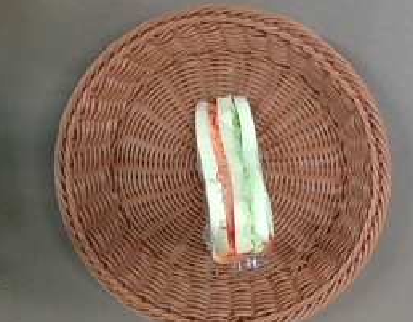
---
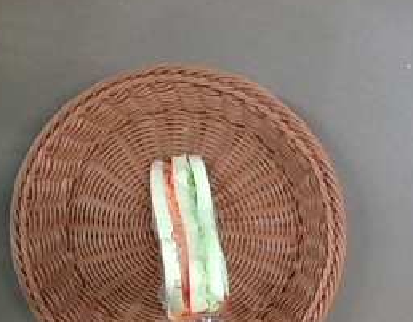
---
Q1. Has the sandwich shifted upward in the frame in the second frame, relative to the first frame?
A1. no

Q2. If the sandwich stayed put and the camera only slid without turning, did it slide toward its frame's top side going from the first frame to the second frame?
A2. yes

